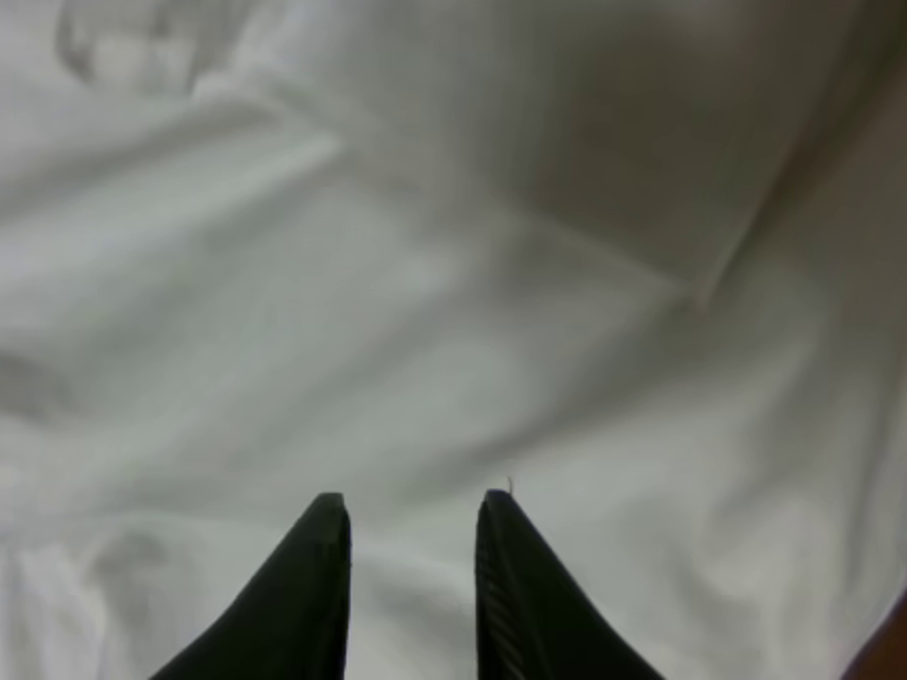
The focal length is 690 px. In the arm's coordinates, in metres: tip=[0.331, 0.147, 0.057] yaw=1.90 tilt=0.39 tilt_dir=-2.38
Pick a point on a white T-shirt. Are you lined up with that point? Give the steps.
White T-shirt: pixel (130, 317)
Spot straight below the gripper: (463, 421)
Gap right in the picture ≈ -0.085 m
Gap up in the picture ≈ 0.022 m
Picture right, in the arm's axes = (cos(yaw), sin(yaw)) = (cos(1.90), sin(1.90)) = (-0.323, 0.946)
Picture up, in the arm's axes = (-sin(yaw), cos(yaw)) = (-0.946, -0.323)
Move = gap right × picture right + gap up × picture up = -0.085 × (-0.323, 0.946) + 0.022 × (-0.946, -0.323) = (0.007, -0.088) m
Goal = tip + move = (0.331, 0.147) + (0.007, -0.088) = (0.338, 0.059) m
Distance to move = √(0.007² + (-0.088)²) = 0.088 m
Lined up (within 0.02 m)? 0.088 ≥ 0.02, so no
